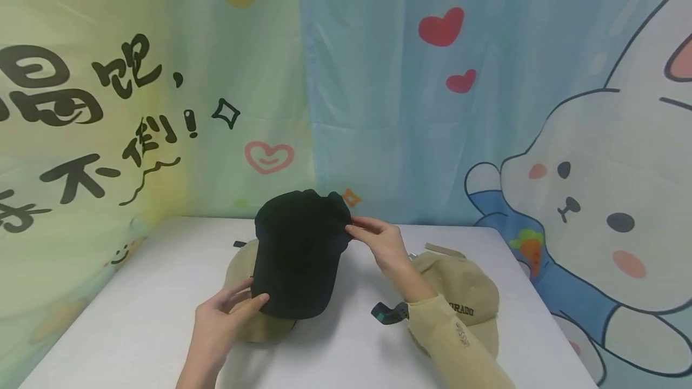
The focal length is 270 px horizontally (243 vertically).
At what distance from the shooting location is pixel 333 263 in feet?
1.615

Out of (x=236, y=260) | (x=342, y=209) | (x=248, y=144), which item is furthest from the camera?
(x=248, y=144)

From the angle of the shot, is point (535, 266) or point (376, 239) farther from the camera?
point (535, 266)

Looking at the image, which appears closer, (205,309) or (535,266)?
(205,309)

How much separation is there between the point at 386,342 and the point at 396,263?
21.2 cm

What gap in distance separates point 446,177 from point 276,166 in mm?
435

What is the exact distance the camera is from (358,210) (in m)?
0.750

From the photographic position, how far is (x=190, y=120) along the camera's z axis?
59.3 centimetres

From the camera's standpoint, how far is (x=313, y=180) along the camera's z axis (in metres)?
0.714

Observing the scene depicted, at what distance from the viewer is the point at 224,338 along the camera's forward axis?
0.372m

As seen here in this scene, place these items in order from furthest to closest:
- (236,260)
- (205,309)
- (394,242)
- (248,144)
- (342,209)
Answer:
1. (248,144)
2. (236,260)
3. (342,209)
4. (394,242)
5. (205,309)

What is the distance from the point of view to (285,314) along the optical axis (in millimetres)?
458

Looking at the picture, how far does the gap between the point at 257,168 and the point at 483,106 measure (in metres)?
0.543

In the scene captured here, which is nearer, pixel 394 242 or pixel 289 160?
pixel 394 242

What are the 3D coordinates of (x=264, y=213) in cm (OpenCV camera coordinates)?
(-13.8, 3.9, 50.9)

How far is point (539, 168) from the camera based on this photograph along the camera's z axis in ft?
1.942

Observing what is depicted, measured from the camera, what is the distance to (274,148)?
0.661 meters

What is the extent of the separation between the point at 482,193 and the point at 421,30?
1.557ft

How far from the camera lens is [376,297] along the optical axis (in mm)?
592

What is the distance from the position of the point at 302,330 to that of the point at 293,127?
0.488m

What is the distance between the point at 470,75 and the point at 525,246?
0.512 m

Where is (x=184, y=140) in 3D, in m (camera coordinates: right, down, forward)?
(-0.363, -0.145, 0.637)

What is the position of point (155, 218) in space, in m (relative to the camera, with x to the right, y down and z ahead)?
(-0.488, 0.070, 0.719)
